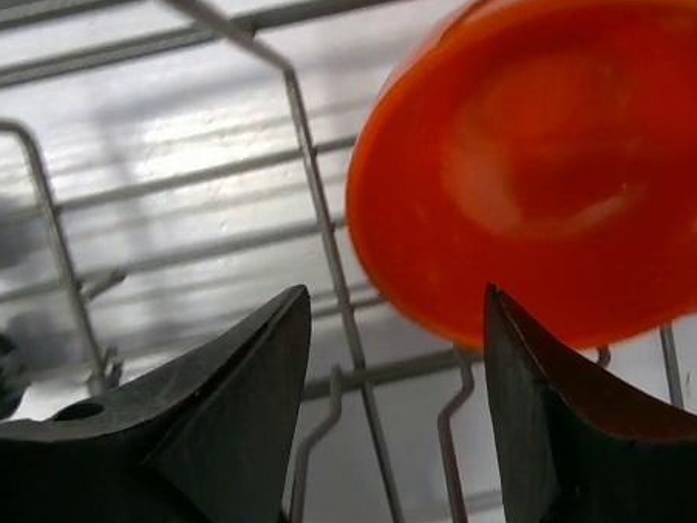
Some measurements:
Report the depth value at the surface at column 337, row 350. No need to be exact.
0.24 m

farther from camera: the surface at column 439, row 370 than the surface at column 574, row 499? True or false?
true

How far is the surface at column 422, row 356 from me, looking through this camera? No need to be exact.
0.24 m

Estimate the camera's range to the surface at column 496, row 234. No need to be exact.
0.20 m

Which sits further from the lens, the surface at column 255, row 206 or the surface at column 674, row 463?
the surface at column 255, row 206

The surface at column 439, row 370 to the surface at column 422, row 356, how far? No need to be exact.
0.01 m

